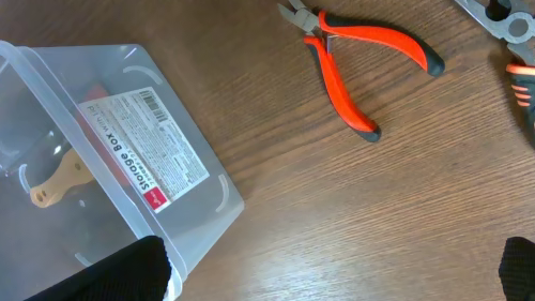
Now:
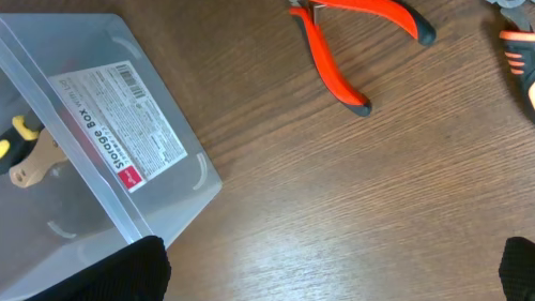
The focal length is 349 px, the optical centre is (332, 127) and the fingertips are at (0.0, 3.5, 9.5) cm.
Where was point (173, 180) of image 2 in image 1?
[197, 201]
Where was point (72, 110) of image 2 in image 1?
[99, 135]
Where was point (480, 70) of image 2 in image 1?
[487, 100]
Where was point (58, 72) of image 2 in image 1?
[86, 99]
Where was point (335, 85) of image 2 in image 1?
[345, 111]
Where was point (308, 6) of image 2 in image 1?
[322, 36]
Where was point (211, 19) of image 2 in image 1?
[227, 45]
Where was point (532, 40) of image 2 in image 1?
out of view
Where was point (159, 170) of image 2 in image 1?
[183, 191]
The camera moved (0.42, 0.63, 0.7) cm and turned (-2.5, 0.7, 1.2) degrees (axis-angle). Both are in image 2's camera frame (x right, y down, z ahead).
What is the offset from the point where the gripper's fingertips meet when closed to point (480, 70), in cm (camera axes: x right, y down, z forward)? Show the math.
Same point in image 1: (487, 100)
Lens distortion: small
Without the rotation = (487, 100) rotated by (2.5, -0.7, -1.2) degrees = (482, 82)
Parallax in y = 82 − 70 = 12 px
Pixels from centre = 82 − 127 = -45 px
Depth = (focal length × move down − pixels from centre × move ahead) ÷ parallax = (349 × 0.63 − (-45) × 0.7) ÷ 12 = (219.87 − (-31.5)) ÷ 12 = 251.37 ÷ 12 = 20.9 cm
Right of the camera = (x − centre x) × depth ÷ focal length = (480 − 332) × 20.9 ÷ 349 = 8.9 cm
Down from the camera = (y − centre y) × depth ÷ focal length = (70 − 127) × 20.9 ÷ 349 = -3.4 cm
From the fingertips = (right, down, depth) − fingertips = (8.9, -3.4, 20.9) − (0.0, 3.5, 9.5) = (8.9, -6.9, 11.4) cm
Between the fingers? no
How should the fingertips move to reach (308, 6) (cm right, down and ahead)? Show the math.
Same point in image 1: (322, 36)
Lens distortion: small
Without the rotation = (322, 36) rotated by (2.5, -0.7, -1.2) degrees = (315, 20)
Parallax in y = 20 − 6 = 14 px
Pixels from centre = 20 − 127 = -107 px
Depth = (focal length × move down − pixels from centre × move ahead) ÷ parallax = (349 × 0.63 − (-107) × 0.7) ÷ 14 = (219.87 − (-74.9)) ÷ 14 = 294.77 ÷ 14 = 21.1 cm
Right of the camera = (x − centre x) × depth ÷ focal length = (308 − 332) × 21.1 ÷ 349 = -1.5 cm
Down from the camera = (y − centre y) × depth ÷ focal length = (6 − 127) × 21.1 ÷ 349 = -7.3 cm
From the fingertips = (right, down, depth) − fingertips = (-1.5, -7.3, 21.1) − (0.0, 3.5, 9.5) = (-1.5, -10.8, 11.6) cm
Between the fingers? no
